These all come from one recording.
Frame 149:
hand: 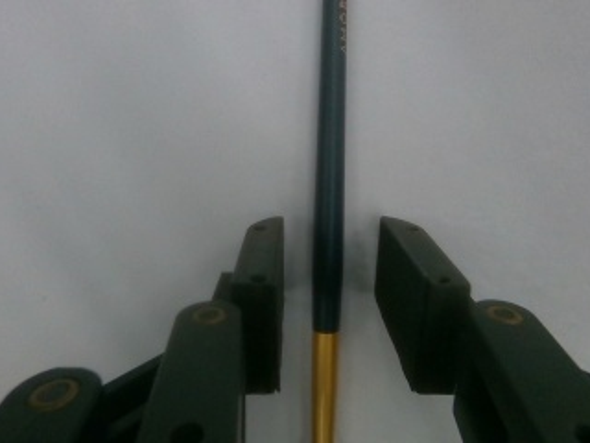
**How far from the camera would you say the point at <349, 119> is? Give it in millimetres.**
108

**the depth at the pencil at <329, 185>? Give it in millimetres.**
105

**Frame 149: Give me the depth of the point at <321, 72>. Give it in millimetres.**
104

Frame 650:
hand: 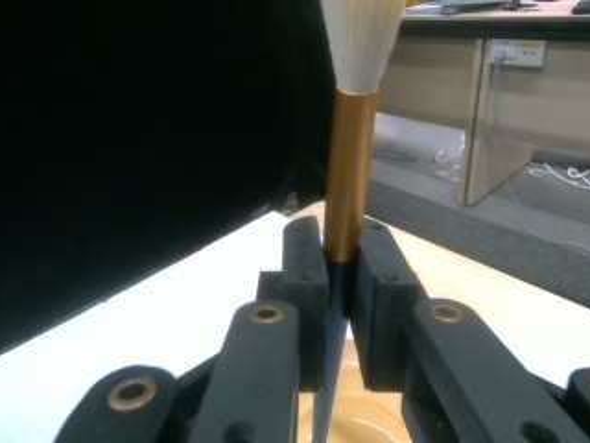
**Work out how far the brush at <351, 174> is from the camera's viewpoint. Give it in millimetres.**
85

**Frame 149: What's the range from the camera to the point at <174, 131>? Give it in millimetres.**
111

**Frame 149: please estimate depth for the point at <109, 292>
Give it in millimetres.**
117

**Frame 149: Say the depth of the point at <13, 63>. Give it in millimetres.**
109

